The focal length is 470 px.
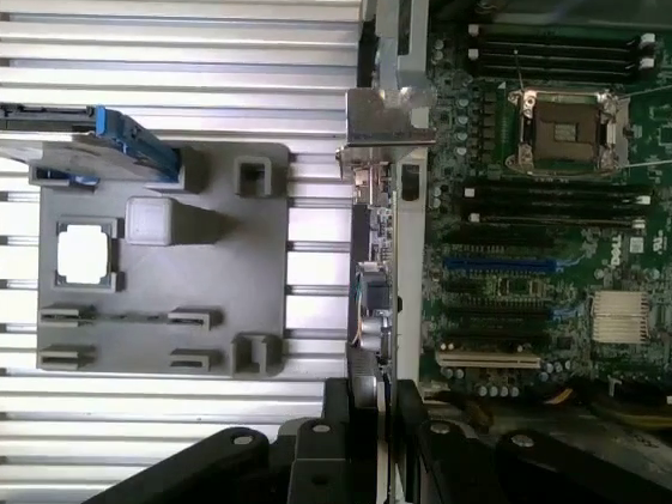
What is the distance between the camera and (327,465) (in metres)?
0.090

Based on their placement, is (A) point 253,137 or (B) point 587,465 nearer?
(B) point 587,465

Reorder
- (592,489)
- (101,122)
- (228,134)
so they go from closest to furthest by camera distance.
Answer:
(592,489), (101,122), (228,134)

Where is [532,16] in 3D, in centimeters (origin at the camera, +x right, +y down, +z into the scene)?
(16.4, -19.8, 39.0)

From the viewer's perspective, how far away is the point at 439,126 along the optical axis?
40.1 centimetres

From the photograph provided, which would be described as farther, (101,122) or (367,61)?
(367,61)

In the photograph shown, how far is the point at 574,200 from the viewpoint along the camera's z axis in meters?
0.401

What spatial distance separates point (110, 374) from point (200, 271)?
12.5 centimetres

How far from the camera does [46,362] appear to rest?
394mm

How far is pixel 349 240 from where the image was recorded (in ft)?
1.388

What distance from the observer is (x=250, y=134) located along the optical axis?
0.422 metres

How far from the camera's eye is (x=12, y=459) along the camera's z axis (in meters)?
0.424

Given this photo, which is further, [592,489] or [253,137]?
[253,137]

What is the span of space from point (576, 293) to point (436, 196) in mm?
148

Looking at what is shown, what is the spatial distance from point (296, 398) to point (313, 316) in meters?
0.075

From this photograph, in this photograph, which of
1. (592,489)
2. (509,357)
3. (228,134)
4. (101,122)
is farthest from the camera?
(228,134)

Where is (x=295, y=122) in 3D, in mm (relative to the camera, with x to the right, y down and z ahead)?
(-37, -116, 422)

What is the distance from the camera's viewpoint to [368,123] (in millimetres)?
127

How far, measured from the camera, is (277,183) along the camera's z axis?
1.351 feet

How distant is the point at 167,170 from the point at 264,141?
95 millimetres

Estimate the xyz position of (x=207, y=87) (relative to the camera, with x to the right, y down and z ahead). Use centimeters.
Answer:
(-11.5, -14.8, 42.1)

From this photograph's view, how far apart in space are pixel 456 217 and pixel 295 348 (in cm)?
18.4

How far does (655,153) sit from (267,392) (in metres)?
0.398
